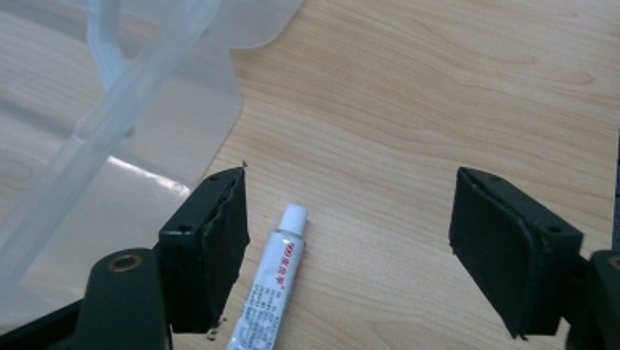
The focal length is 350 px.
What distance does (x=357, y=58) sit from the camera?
256mm

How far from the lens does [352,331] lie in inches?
7.33

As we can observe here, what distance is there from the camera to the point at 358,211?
8.34 inches

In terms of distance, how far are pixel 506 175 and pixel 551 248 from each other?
0.175 meters

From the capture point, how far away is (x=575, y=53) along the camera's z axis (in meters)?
0.257

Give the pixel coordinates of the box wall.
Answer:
(100, 113)

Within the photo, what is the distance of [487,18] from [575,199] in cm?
15.5

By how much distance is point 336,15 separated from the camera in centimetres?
27.3

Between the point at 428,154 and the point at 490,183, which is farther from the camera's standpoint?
the point at 428,154

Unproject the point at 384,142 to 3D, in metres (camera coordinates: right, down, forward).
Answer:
(0.050, -0.022, 0.230)

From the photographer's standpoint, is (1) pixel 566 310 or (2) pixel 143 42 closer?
(1) pixel 566 310

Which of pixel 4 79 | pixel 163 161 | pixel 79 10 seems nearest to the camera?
pixel 163 161

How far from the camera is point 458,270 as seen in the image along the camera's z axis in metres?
0.198

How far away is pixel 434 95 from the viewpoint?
0.243 meters

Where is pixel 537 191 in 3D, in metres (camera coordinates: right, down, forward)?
(0.144, 0.011, 0.215)

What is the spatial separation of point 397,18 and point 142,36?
19.8 cm

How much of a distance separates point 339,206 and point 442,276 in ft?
0.233

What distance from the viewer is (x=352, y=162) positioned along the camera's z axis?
224 millimetres

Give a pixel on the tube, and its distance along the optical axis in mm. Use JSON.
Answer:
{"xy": [270, 289], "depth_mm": 179}
